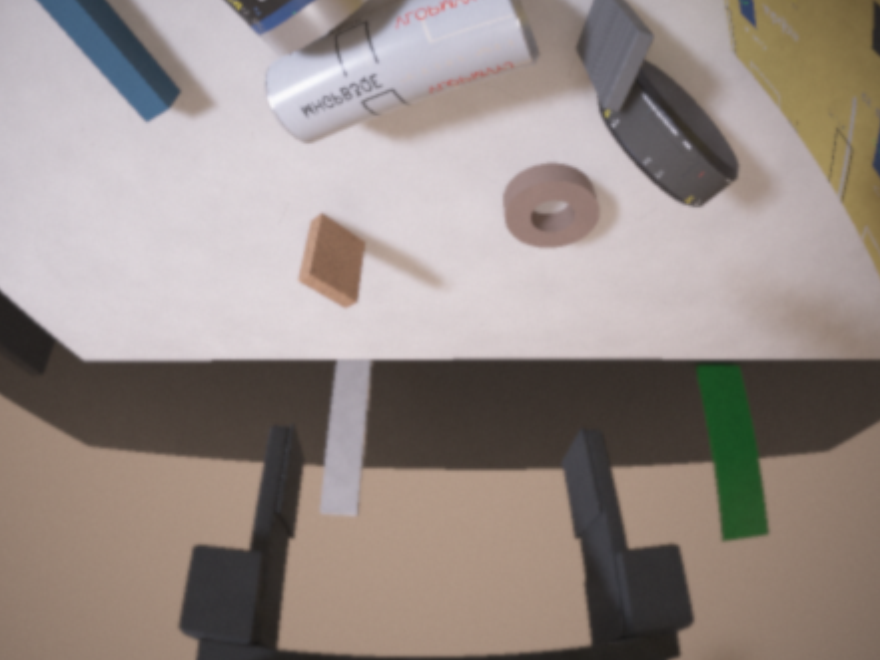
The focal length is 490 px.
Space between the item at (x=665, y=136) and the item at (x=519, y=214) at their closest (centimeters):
5.9 centimetres
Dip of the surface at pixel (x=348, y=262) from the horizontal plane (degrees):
90°
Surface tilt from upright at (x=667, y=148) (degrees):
58°
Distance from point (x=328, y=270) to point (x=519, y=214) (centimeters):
14.1 centimetres
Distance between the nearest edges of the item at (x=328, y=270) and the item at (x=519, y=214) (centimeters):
11.4 centimetres
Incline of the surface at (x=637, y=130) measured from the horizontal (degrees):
54°
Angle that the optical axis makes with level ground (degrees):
31°
